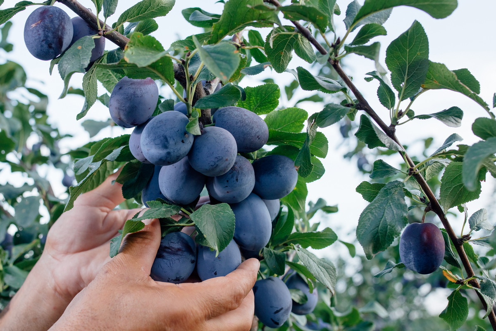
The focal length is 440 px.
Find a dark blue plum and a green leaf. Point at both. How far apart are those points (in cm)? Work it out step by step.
Dark blue plum: at (252, 223), depth ≈ 37.5 cm
Green leaf: at (382, 219), depth ≈ 32.3 cm
Gap in the image plane ≈ 9.5 cm
Depth gap = 37.5 − 32.3 = 5.2 cm
Total distance = √(gap in the image plane² + depth gap²) = √(9.5² + 5.2²) = 10.8 cm
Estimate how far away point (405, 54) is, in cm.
33.3
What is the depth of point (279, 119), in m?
0.42
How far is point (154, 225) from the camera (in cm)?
37.2
